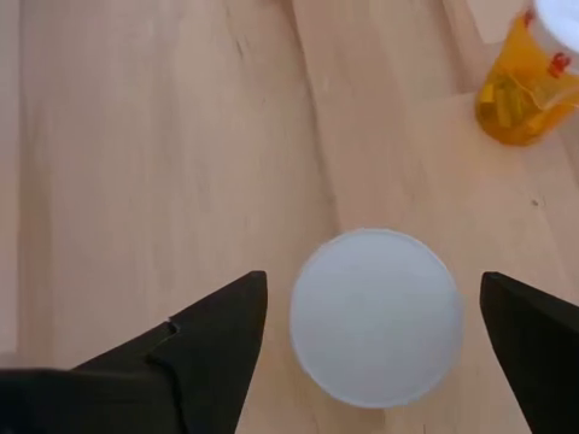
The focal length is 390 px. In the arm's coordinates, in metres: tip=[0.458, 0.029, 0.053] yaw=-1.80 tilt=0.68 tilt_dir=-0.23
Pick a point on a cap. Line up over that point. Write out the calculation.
Cap: pixel (374, 316)
Where the gripper would land: (380, 285)
Offset right in the picture ≈ -0.002 m
Offset up in the picture ≈ -0.009 m
Picture right, in the arm's axes = (cos(yaw), sin(yaw)) = (cos(-1.80), sin(-1.80)) = (-0.227, -0.974)
Picture up, in the arm's axes = (-sin(yaw), cos(yaw)) = (0.974, -0.227)
Move = offset right * picture right + offset up * picture up = -0.002 * (-0.227, -0.974) + (-0.009) * (0.974, -0.227) = (-0.008, 0.004) m
Target = tip + move = (0.458, 0.029) + (-0.008, 0.004) = (0.450, 0.033) m
Length of the move = sqrt((-0.008)^2 + 0.004^2) = 0.009 m
Already lined up (within 0.02 m)? 0.009 < 0.02, so yes
